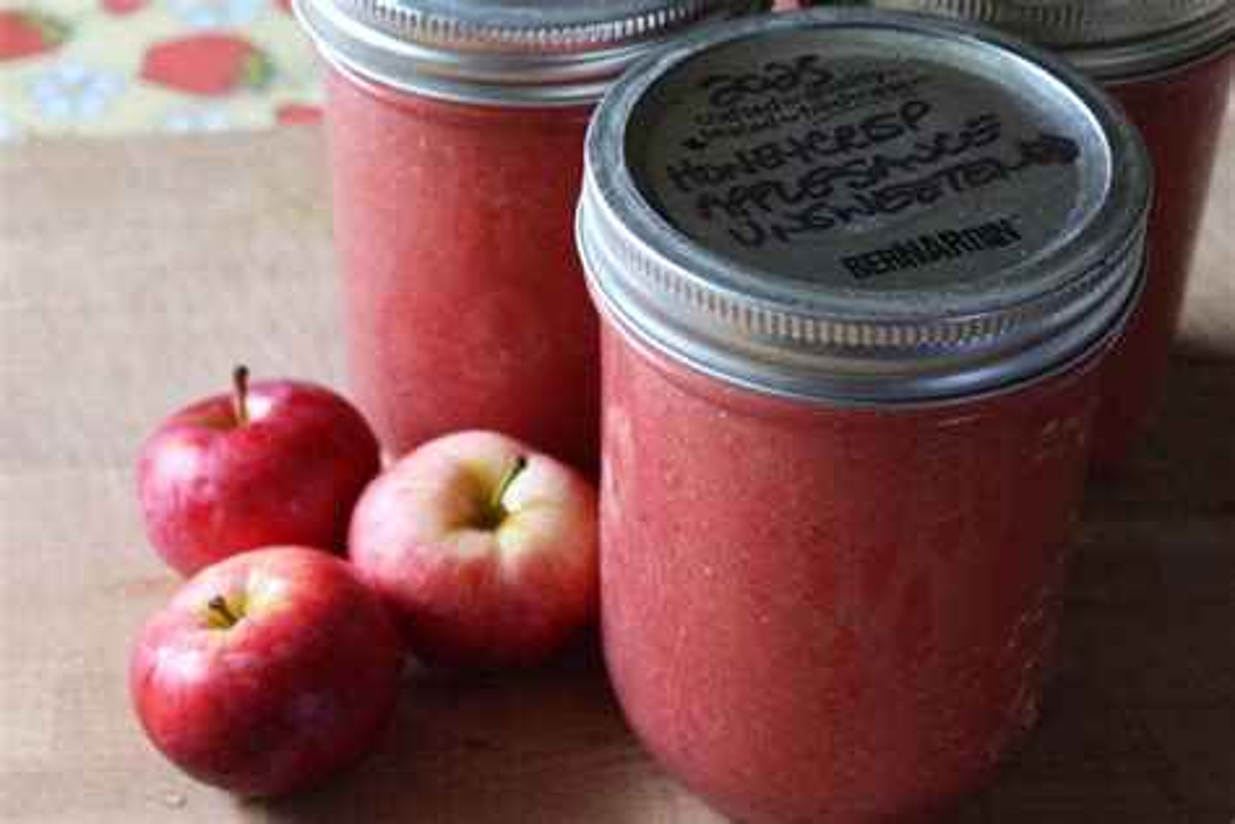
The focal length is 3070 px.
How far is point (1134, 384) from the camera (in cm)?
66.5
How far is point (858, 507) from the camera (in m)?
0.542
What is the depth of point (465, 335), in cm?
64.9
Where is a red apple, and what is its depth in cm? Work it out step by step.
Position in the image: (267, 671)
Edges: (141, 721), (392, 624)
Apparent span = sqrt((392 - 141)^2 + (721 - 624)^2) = 269 px
Real span: about 5.2 cm
Distance from the camera = focal length * real span / apparent span = 3070 * 5.2 / 269 = 59.3 cm
